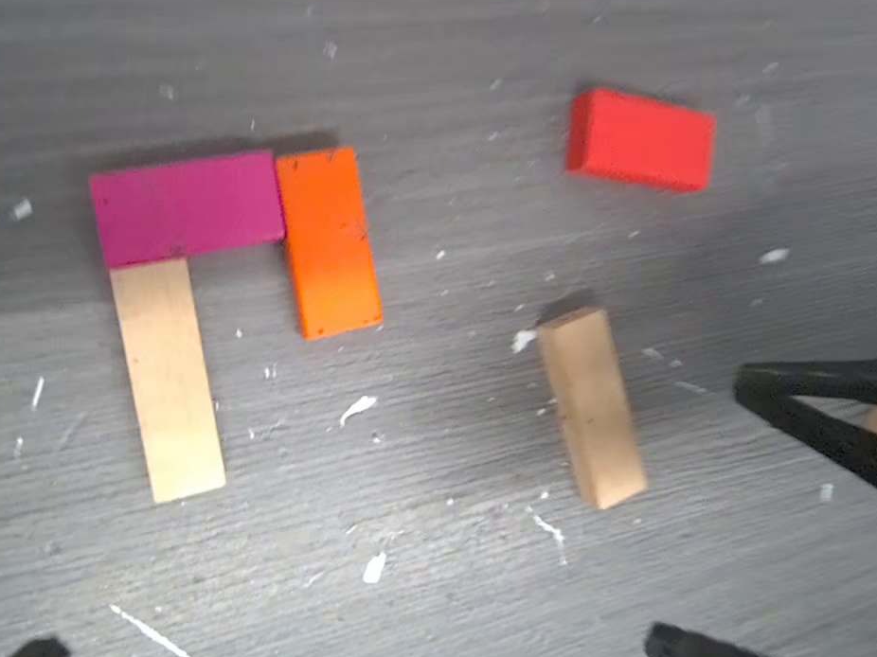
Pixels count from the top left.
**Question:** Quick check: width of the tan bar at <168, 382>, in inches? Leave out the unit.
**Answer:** 1.0

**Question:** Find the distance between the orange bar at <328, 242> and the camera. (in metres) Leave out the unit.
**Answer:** 0.219

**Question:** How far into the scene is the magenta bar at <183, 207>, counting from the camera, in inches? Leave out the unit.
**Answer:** 8.1

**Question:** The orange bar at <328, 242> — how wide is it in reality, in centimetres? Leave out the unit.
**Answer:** 2.9

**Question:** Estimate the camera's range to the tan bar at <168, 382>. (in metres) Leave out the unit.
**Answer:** 0.207

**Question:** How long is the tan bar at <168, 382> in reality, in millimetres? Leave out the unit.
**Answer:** 73

